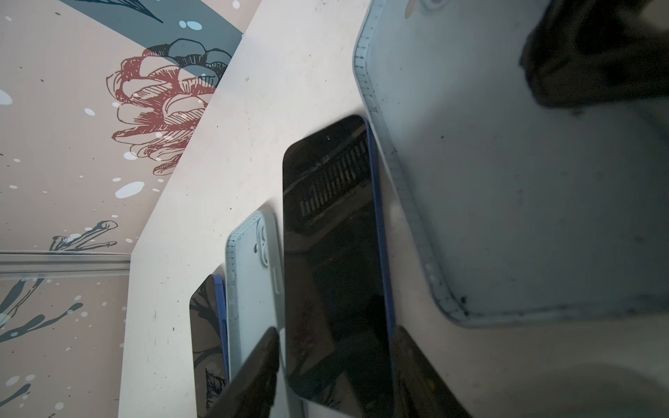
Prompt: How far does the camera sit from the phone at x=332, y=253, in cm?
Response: 13.9 cm

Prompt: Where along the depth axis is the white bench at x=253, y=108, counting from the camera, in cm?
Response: 25.2 cm

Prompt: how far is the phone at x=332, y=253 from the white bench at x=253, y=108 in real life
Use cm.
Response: 18.7 cm

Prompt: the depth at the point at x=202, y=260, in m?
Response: 0.285 m

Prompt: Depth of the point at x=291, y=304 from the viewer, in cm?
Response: 15.5 cm

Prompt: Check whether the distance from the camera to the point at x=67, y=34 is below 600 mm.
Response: yes

